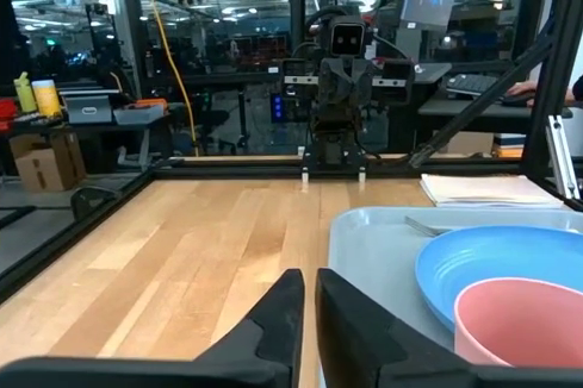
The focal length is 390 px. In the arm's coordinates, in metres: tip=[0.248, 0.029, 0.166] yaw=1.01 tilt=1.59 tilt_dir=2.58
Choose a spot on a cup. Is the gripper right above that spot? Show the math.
Cup: at (534, 325)
Spot straight below the gripper: below the picture
Error right in the picture ≈ 0.140 m
Error up in the picture ≈ 0.094 m
Picture right, in the arm's axes = (cos(yaw), sin(yaw)) = (cos(1.01), sin(1.01)) = (0.532, 0.847)
Picture up, in the arm's axes = (-sin(yaw), cos(yaw)) = (-0.847, 0.532)
Move = error right * picture right + error up * picture up = 0.140 * (0.532, 0.847) + 0.094 * (-0.847, 0.532) = (-0.005, 0.169) m
Target = tip + move = (0.248, 0.029) + (-0.005, 0.169) = (0.243, 0.198) m
Length of the move = sqrt((-0.005)^2 + 0.169^2) = 0.169 m
Lined up (within 0.02 m)? 0.169 >= 0.02, so no
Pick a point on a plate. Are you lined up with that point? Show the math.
Plate: at (571, 260)
Spot straight below the gripper: below the picture
Error right in the picture ≈ 0.311 m
Error up in the picture ≈ 0.281 m
Picture right, in the arm's axes = (cos(yaw), sin(yaw)) = (cos(1.01), sin(1.01)) = (0.532, 0.847)
Picture up, in the arm's axes = (-sin(yaw), cos(yaw)) = (-0.847, 0.532)
Move = error right * picture right + error up * picture up = 0.311 * (0.532, 0.847) + 0.281 * (-0.847, 0.532) = (-0.073, 0.413) m
Target = tip + move = (0.248, 0.029) + (-0.073, 0.413) = (0.175, 0.442) m
Length of the move = sqrt((-0.073)^2 + 0.413^2) = 0.419 m
Lined up (within 0.02 m)? 0.419 >= 0.02, so no
